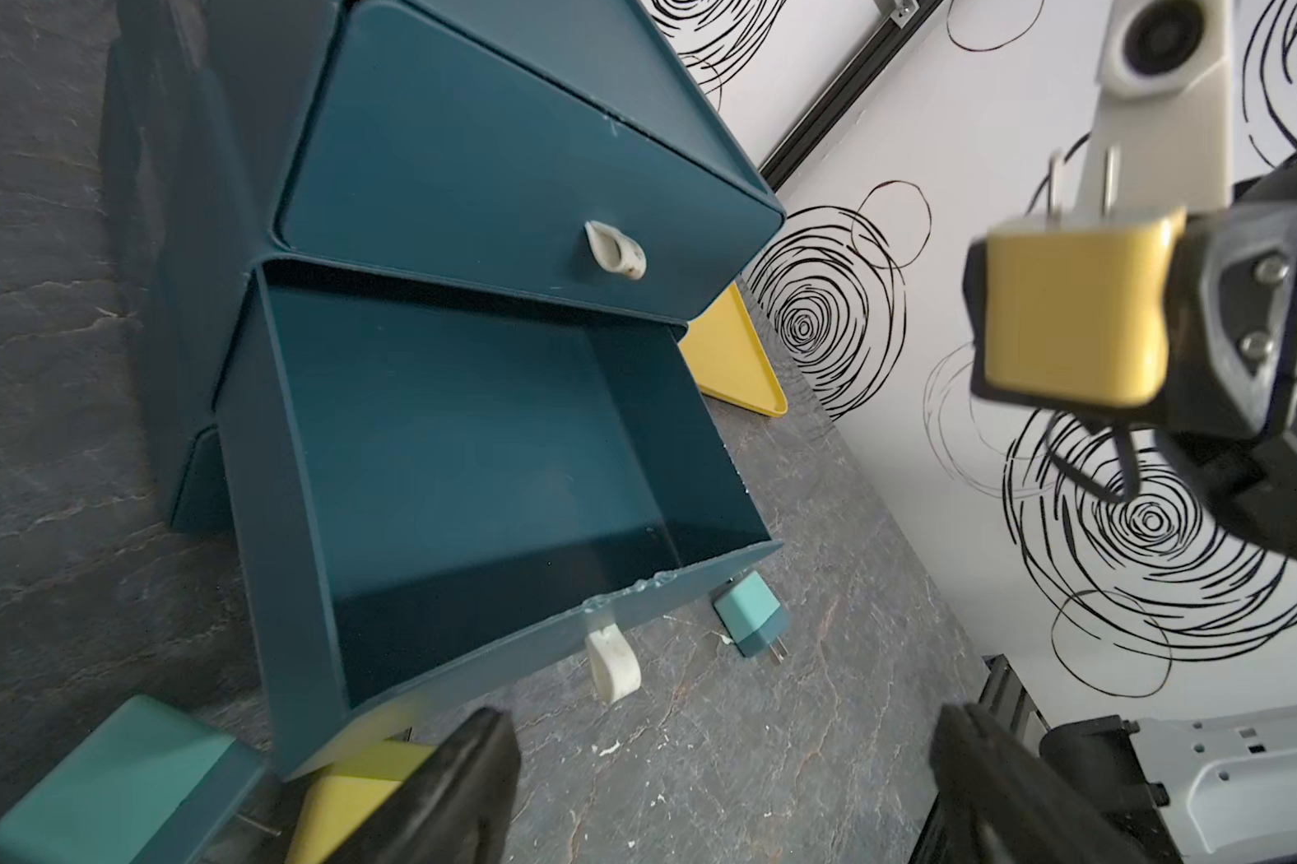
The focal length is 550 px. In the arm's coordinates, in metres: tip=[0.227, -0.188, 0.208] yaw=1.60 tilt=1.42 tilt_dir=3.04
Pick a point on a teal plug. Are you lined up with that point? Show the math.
Teal plug: at (110, 796)
Going straight down, the gripper lands: below the image
Error right in the image ≈ -0.080 m
Error up in the image ≈ 0.017 m
Image right, in the arm's axes = (cos(yaw), sin(yaw)) = (cos(1.60), sin(1.60)) = (-0.029, 1.000)
Image up, in the arm's axes = (-sin(yaw), cos(yaw)) = (-1.000, -0.029)
Move = error right × image right + error up × image up = -0.080 × (-0.029, 1.000) + 0.017 × (-1.000, -0.029) = (-0.015, -0.080) m
New position = tip + move = (0.227, -0.188) + (-0.015, -0.080) = (0.212, -0.268) m
Distance to move = √((-0.015)² + (-0.080)²) = 0.081 m
Lined up (within 0.02 m)? 0.081 ≥ 0.02, so no
